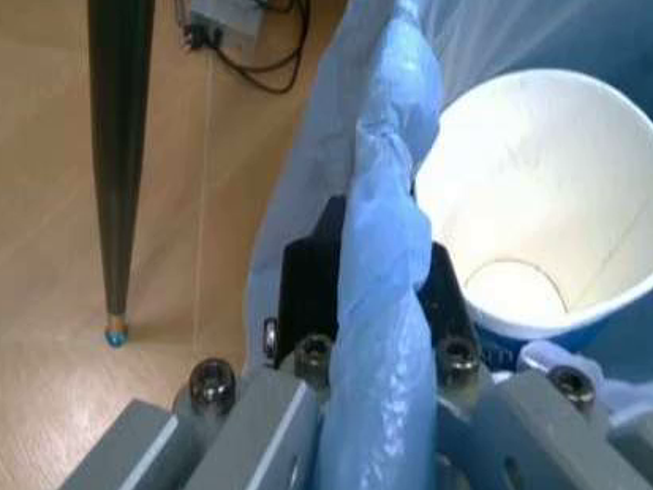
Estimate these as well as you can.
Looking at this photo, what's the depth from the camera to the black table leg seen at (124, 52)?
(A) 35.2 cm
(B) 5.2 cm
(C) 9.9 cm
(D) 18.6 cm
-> A
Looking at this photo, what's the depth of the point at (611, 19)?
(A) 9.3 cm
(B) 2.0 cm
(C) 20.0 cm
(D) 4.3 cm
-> C
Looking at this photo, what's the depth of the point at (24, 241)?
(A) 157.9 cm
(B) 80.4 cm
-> B
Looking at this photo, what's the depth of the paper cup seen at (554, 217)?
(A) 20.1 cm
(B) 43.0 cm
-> A
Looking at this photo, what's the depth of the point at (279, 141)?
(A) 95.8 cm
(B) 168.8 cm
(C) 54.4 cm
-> A
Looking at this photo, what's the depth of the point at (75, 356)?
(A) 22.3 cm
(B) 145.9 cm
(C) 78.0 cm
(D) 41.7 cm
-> C
